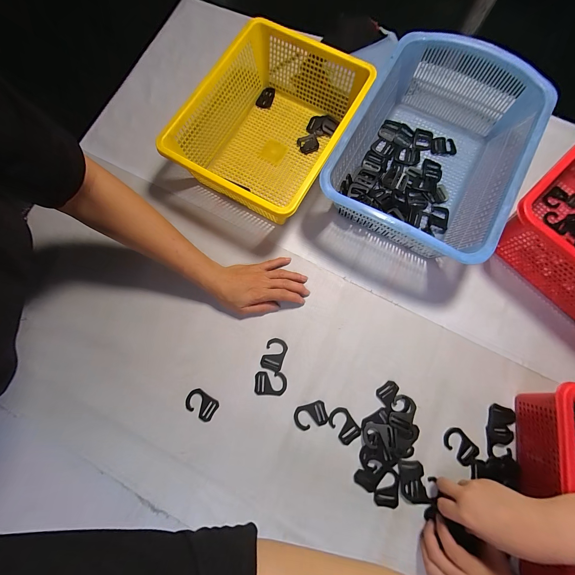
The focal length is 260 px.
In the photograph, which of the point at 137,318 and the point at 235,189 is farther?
the point at 137,318

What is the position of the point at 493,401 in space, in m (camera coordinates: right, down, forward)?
(0.315, 0.174, 0.392)

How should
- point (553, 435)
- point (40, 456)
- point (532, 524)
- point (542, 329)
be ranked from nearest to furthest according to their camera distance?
point (532, 524) < point (553, 435) < point (40, 456) < point (542, 329)

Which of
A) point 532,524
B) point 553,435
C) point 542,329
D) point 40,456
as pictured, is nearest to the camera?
point 532,524

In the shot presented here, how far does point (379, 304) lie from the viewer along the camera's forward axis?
43.2 cm

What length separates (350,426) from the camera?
39.2cm

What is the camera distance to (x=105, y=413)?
1.324ft

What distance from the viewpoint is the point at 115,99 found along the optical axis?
0.51 meters

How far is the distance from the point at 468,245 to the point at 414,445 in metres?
0.31

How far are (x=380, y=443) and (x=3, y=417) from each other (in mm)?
574

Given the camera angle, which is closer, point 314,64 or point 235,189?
point 235,189

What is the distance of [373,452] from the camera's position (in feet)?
1.24

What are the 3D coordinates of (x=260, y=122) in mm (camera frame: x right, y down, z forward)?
(-53, -329, 511)

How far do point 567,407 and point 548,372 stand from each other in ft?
0.40

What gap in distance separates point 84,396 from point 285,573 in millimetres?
396

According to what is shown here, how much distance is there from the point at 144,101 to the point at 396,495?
0.82m

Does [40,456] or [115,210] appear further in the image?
[40,456]

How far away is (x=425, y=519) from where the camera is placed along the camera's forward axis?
364 millimetres

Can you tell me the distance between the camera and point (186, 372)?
0.41 metres

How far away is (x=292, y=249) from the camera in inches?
17.99

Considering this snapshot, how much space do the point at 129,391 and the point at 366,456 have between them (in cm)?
38.0

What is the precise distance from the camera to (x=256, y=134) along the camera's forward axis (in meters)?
0.51

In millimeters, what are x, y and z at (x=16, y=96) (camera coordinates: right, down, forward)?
(-224, -158, 212)
